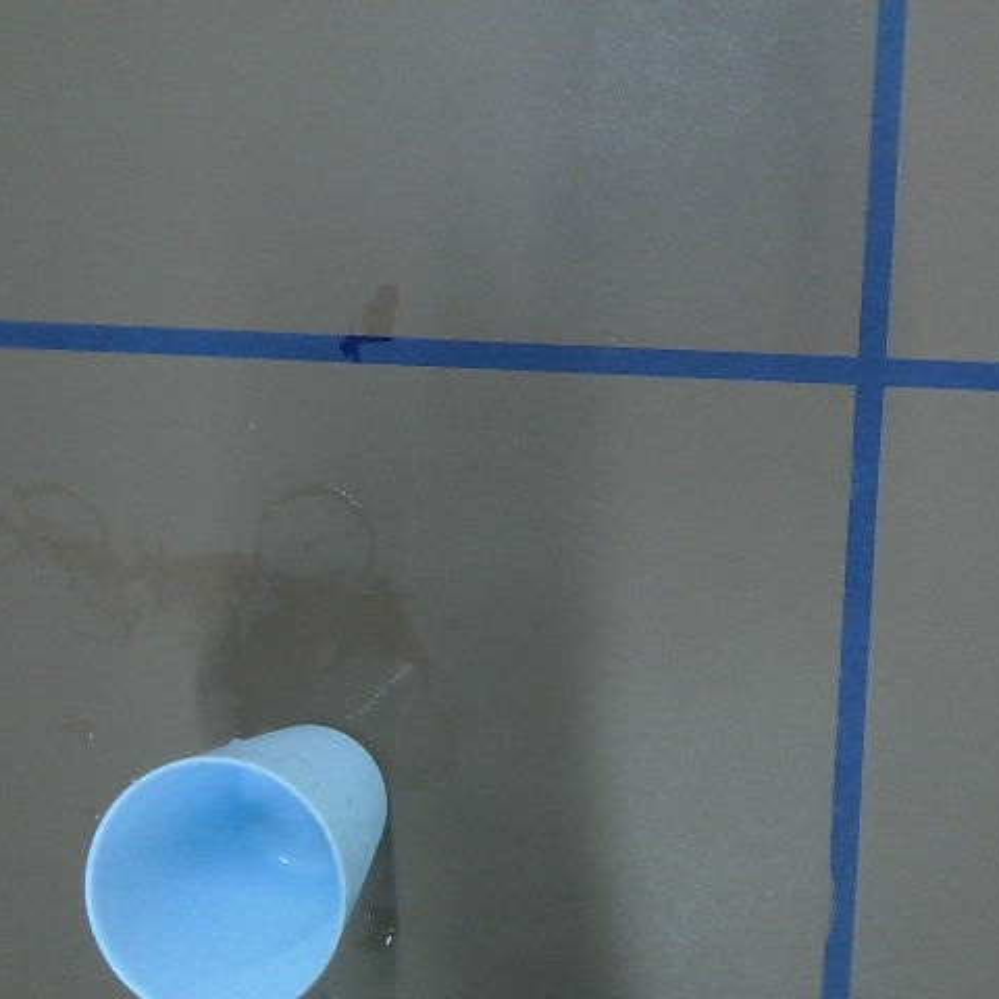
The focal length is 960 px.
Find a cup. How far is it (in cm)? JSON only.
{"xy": [227, 862], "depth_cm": 33.6}
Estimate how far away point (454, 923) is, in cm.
35.8
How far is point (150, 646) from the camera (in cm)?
36.2
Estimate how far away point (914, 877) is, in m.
0.349
